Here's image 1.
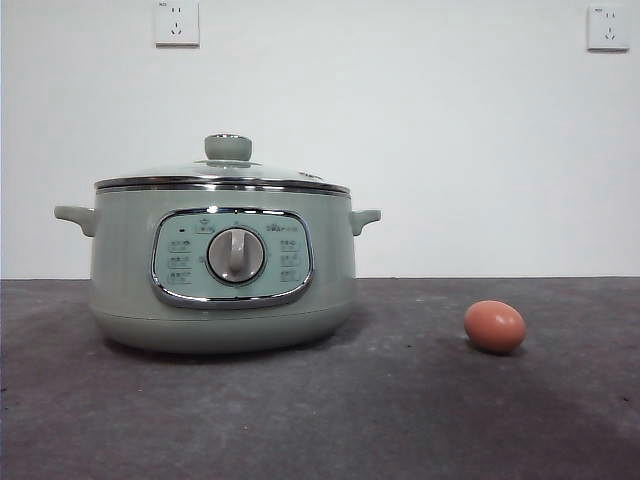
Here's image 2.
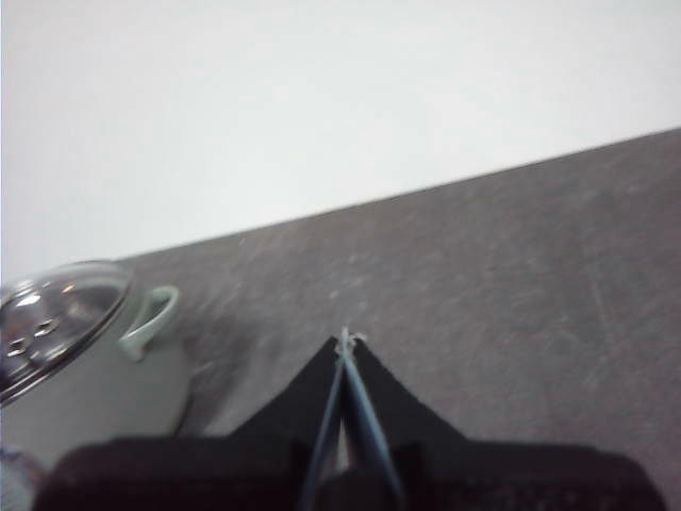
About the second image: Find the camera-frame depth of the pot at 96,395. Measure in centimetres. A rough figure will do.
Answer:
About 35 cm.
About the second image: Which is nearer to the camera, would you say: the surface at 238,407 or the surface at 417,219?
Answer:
The surface at 238,407.
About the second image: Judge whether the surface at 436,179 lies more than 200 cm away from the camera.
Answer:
No.
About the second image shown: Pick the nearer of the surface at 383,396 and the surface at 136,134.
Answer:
The surface at 383,396.
